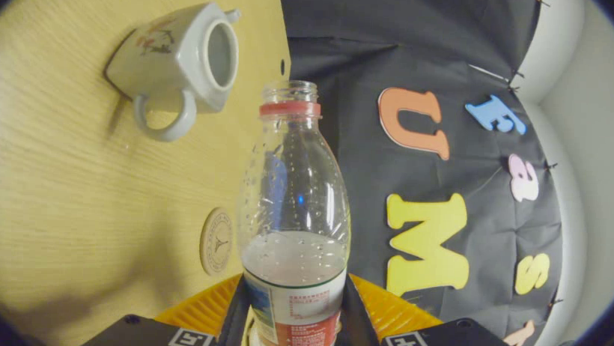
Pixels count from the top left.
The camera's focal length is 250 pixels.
Operator: Is the separation between the spot at column 365, row 159 and the camera under 41 inches? Write 1 for yes and 0 for no.
Robot: 1
Operator: Is the separation between the spot at column 424, row 109 and the camera under 15 inches? Write 1 for yes and 0 for no.
Robot: 0
Operator: Is the separation between the spot at column 275, row 91 and the camera under 6 inches? Write 1 for yes and 0 for no.
Robot: 1
